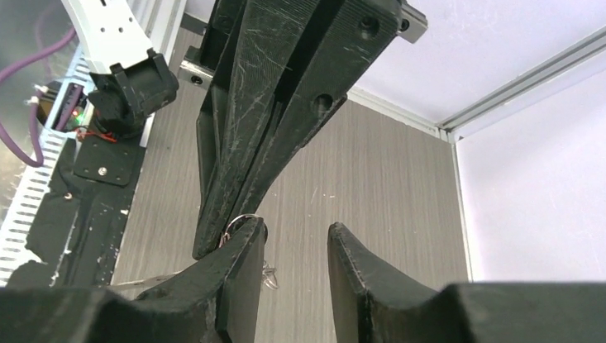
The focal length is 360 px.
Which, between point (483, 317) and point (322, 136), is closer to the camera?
point (483, 317)

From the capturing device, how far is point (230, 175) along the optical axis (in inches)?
5.54

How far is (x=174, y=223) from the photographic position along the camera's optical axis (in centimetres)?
51.4

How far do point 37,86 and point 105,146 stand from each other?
0.118 m

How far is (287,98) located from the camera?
0.462 ft

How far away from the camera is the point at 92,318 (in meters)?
0.033

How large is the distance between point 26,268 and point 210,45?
0.401 m

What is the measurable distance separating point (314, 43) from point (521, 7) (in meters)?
0.715

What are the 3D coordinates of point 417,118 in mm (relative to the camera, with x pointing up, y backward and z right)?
(136, -932, 296)

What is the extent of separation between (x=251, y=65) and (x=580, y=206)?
2.540 ft

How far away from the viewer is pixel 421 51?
0.782m

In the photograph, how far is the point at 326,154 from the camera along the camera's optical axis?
0.710 metres

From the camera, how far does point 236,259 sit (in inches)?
3.83

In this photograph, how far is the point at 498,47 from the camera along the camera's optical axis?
0.752m

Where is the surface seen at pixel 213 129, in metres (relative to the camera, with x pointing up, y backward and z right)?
(0.021, -0.177, -0.044)

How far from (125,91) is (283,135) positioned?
33.0 cm

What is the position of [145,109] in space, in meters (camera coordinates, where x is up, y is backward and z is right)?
(0.073, -0.425, -0.187)

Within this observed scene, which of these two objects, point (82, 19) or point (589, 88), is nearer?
point (82, 19)

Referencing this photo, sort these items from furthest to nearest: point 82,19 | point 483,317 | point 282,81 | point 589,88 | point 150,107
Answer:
point 589,88 > point 150,107 > point 82,19 > point 282,81 > point 483,317

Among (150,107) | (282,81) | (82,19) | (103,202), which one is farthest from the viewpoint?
(103,202)

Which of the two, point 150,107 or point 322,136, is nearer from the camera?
point 150,107

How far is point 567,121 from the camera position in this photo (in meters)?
0.736

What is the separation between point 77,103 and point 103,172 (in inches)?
4.41
